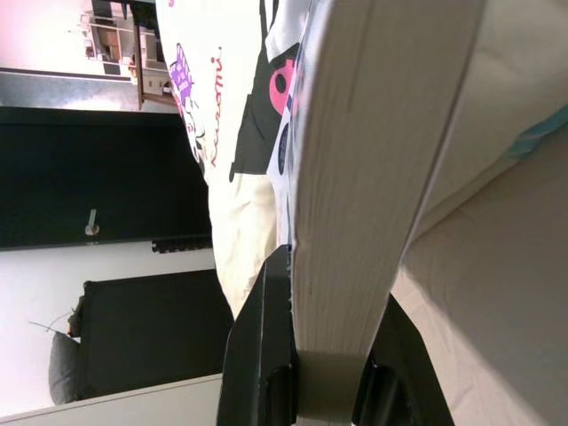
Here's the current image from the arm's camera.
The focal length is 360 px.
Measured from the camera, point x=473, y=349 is 13.0 centimetres away.
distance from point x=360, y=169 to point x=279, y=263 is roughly 4.0 centimetres
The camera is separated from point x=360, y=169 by 5.4 centimetres.
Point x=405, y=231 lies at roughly 5.7 centimetres from the camera.
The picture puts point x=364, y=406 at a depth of 7.1 centimetres.
